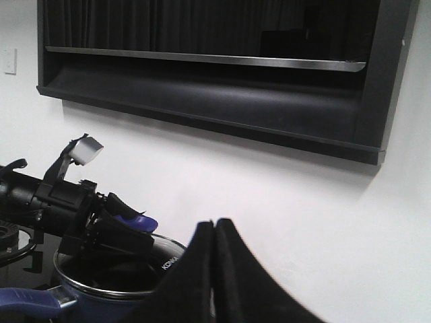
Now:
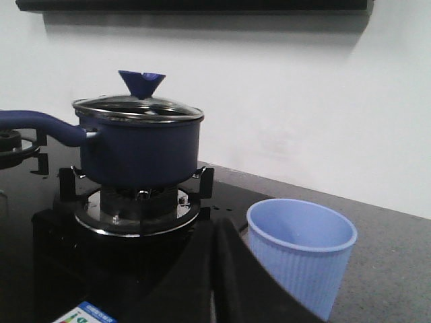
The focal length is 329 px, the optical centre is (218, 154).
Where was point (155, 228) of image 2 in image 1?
out of view
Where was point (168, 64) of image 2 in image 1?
[174, 166]
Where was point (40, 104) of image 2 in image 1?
hidden
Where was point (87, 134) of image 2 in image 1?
[61, 306]
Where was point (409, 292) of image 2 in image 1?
out of view
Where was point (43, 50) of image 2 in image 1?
[59, 129]
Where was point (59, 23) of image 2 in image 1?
[77, 107]
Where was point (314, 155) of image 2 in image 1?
[320, 293]
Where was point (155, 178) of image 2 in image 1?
out of view
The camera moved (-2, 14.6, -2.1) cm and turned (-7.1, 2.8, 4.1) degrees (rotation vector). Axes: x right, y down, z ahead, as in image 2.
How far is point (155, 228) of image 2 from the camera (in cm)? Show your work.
Match in image 1: out of view, so can't triangulate
Depth ≈ 41.7 cm
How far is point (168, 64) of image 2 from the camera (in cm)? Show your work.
Match in image 1: (174, 166)
Lens distortion: small
With the camera's turn undone = (174, 166) rotated by (7.1, -2.8, -4.1) degrees = (157, 129)
Parallax in y = 129 − 64 = 65 px
Pixels from centre = 129 − 154 = -25 px
Depth = (focal length × move down − pixels from centre × move ahead) / parallax = (329 × 14.6 − (-25) × (-2.1)) / 65 = (4803.4 − 52.5) / 65 = 4750.9 / 65 = 73.1 cm
